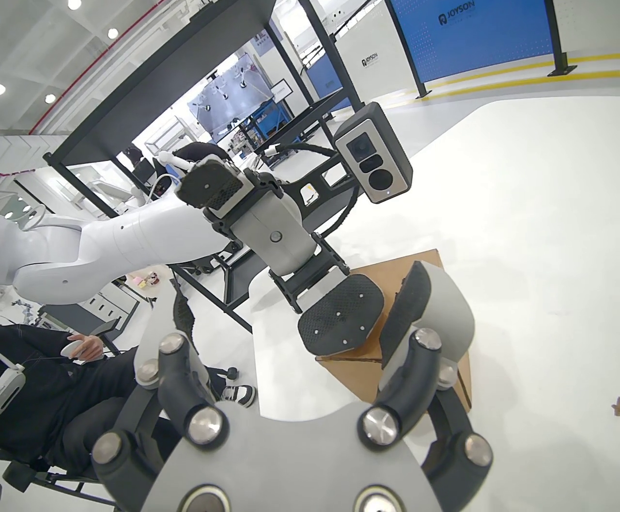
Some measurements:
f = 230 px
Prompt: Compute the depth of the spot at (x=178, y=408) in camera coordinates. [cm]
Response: About 6.1 cm from the camera.

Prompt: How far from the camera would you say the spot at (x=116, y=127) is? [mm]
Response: The depth is 614 mm.

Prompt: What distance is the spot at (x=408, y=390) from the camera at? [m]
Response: Depth: 0.064 m.

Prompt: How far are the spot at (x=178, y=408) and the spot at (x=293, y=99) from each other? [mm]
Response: ~3897 mm

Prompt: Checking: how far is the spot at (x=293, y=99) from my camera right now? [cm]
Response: 324.4 cm, roughly.

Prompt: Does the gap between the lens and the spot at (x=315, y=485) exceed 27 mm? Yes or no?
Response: Yes.

